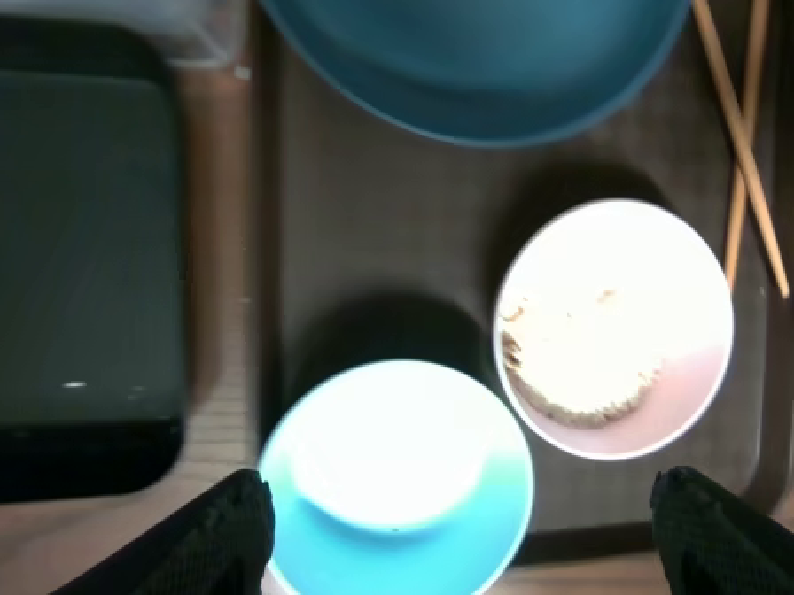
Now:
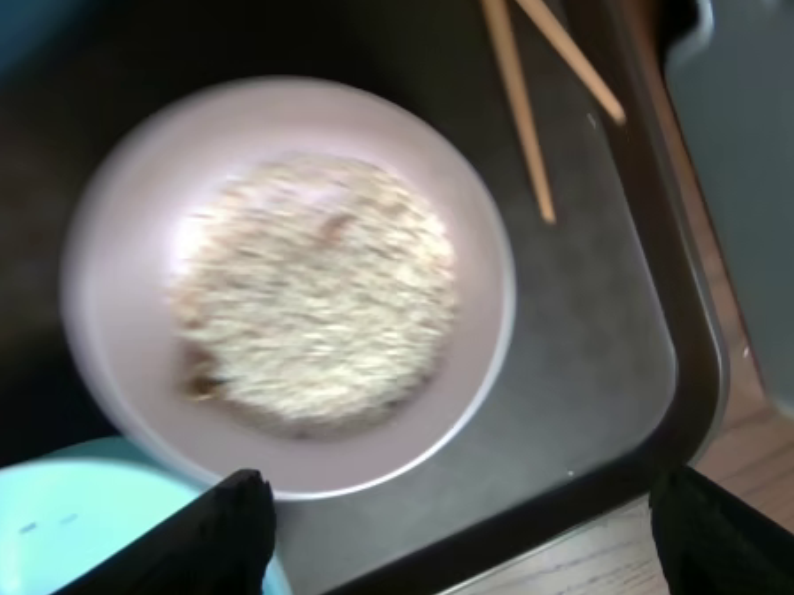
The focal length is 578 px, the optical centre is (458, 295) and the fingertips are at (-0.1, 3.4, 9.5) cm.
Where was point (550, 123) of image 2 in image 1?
[740, 284]
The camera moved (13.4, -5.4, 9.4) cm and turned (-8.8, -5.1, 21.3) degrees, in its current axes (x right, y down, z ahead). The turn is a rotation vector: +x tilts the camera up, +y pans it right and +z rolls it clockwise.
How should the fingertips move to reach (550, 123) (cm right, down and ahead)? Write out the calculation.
In image 1: (740, 284)
Lens distortion: small
Without the rotation = (740, 284) rotated by (8.8, 5.1, -21.3) degrees = (773, 73)
Shift in x = 773 - 550 = 223 px
Pixels from centre = 773 - 458 = 315 px
Depth = (focal length · move right - pixels from centre · move ahead) / shift = (578 · 13.4 - 315 · 9.4) / 223 = (7745.2 - 2961) / 223 = 4784.2 / 223 = 21.5 cm
Right of the camera = (x - centre x) · depth / focal length = (550 - 458) · 21.5 / 578 = 3.4 cm
Down from the camera = (y - centre y) · depth / focal length = (123 - 295) · 21.5 / 578 = -6.4 cm
Offset = (right, down, depth) - fingertips = (3.4, -6.4, 21.5) - (-0.1, 3.4, 9.5) = (3.5, -9.8, 12.0) cm
If I closed now, would that point be between the fingertips? no
